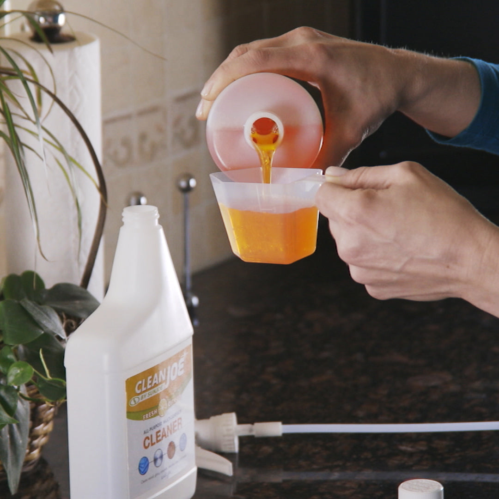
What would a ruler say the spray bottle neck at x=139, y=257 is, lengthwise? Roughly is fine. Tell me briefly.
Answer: Probably 7 centimeters.
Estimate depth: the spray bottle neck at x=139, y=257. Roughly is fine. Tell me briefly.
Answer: About 91 centimeters from the camera.
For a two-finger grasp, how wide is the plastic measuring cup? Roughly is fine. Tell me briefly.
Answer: About 8 centimeters across.
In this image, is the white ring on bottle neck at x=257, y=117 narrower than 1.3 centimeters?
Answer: No
